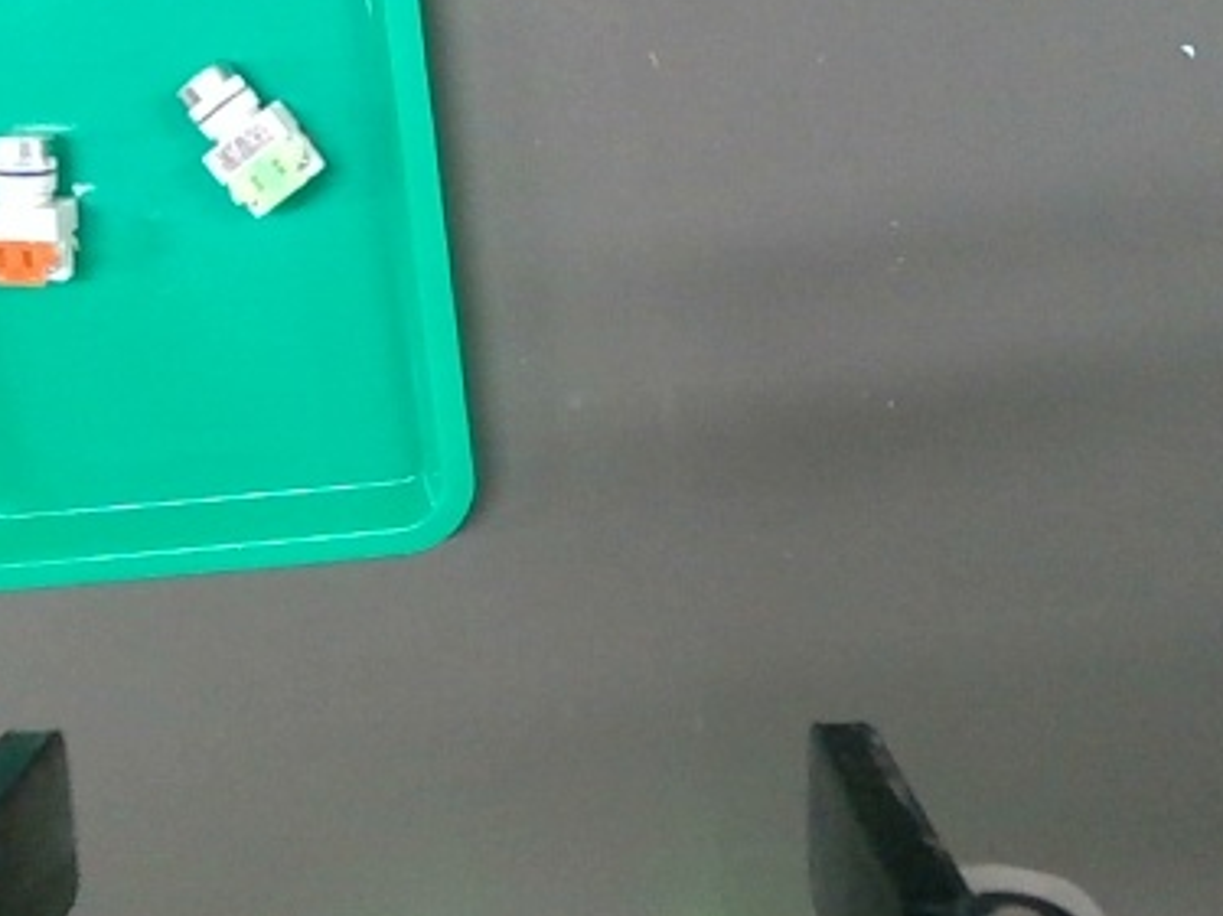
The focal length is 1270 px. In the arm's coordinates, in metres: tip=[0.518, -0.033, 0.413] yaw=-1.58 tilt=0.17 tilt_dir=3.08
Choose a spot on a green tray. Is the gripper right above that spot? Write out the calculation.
Green tray: at (236, 399)
Spot straight below the gripper: (508, 231)
Gap right in the picture ~ -0.129 m
Gap up in the picture ~ -0.076 m
Picture right, in the arm's axes = (cos(yaw), sin(yaw)) = (cos(-1.58), sin(-1.58)) = (-0.009, -1.000)
Picture up, in the arm's axes = (-sin(yaw), cos(yaw)) = (1.000, -0.009)
Move = gap right * picture right + gap up * picture up = -0.129 * (-0.009, -1.000) + (-0.076) * (1.000, -0.009) = (-0.075, 0.130) m
New position = tip + move = (0.518, -0.033) + (-0.075, 0.130) = (0.443, 0.097) m
Length of the move = sqrt((-0.075)**2 + 0.130**2) = 0.150 m
Lined up (within 0.02 m)? 0.150 >= 0.02, so no
